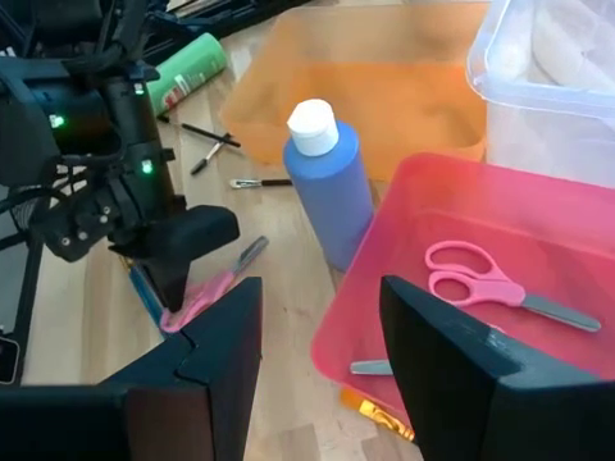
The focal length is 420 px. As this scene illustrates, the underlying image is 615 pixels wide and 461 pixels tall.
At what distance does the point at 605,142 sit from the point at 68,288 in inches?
19.05

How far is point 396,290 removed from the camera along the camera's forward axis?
0.097 meters

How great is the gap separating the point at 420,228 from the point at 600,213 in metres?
0.127

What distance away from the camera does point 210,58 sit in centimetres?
54.8

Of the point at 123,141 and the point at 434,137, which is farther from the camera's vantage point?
the point at 434,137

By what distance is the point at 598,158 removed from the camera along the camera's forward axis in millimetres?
263

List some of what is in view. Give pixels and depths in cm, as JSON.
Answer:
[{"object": "pink tray", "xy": [600, 250], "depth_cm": 32.1}]

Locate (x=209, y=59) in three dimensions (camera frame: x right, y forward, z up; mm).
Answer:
(-130, 547, 226)

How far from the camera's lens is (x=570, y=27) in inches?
17.79

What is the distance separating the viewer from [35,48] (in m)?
0.276

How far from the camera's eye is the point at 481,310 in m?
0.316

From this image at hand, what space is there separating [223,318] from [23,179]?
249 mm

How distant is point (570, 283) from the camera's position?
12.36 inches

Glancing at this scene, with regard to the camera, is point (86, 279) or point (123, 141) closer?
point (123, 141)

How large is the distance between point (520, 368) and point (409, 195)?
296 millimetres

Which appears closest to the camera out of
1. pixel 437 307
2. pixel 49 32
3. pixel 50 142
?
pixel 437 307

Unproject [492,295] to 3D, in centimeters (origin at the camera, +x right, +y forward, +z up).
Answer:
(13.7, 31.6, -4.8)

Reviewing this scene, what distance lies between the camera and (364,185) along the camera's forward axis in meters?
0.284
